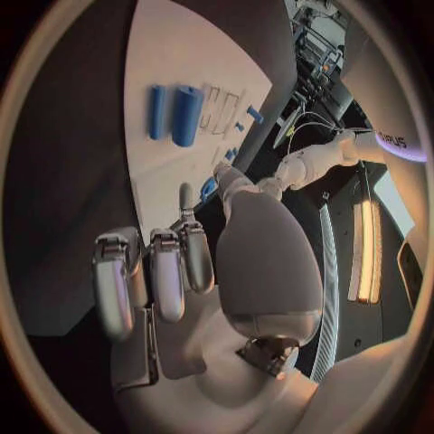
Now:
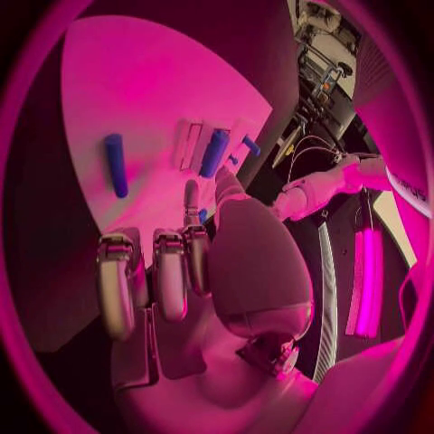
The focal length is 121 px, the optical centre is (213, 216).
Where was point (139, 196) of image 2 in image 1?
[165, 147]
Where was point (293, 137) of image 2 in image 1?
[293, 118]
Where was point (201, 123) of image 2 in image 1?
[218, 88]
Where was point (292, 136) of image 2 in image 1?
[292, 116]
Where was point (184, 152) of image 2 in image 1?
[204, 110]
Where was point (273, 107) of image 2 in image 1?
[273, 83]
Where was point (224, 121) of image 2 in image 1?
[234, 89]
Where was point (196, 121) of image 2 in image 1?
[215, 85]
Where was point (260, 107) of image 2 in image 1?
[262, 81]
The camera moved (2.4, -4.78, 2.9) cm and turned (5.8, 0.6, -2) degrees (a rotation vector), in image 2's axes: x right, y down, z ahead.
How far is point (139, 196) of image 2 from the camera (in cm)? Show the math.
Match in image 1: (165, 147)
Lens distortion: too large to triangulate
Depth by eye ≈ 13.8 cm
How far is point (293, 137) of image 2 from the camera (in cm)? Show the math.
Match in image 1: (293, 118)
Lens distortion: too large to triangulate
Depth by eye ≈ 130.3 cm
